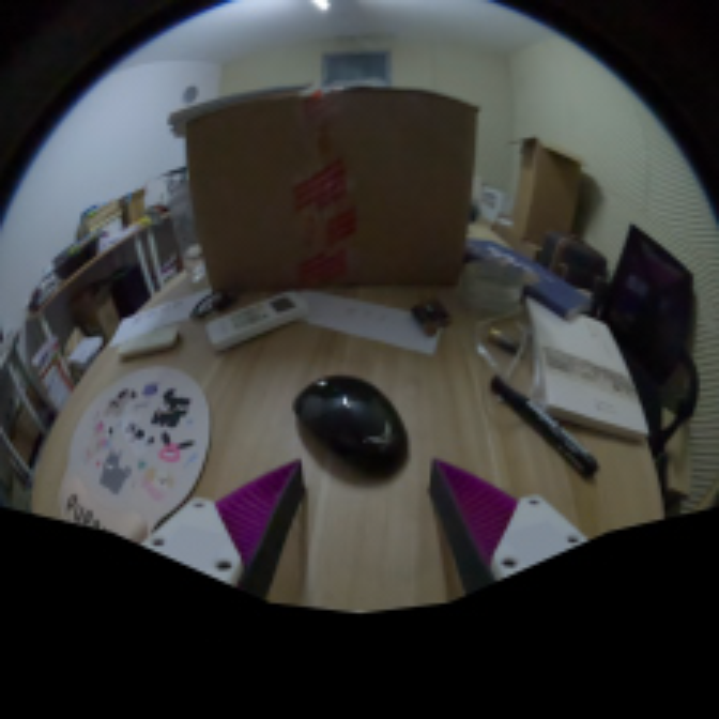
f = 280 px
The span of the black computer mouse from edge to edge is 2.1 inches.
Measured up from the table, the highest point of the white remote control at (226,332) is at 0.8 inches.
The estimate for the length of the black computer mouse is 3.8 inches.
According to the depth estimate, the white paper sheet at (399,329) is 13.5 inches from the camera.
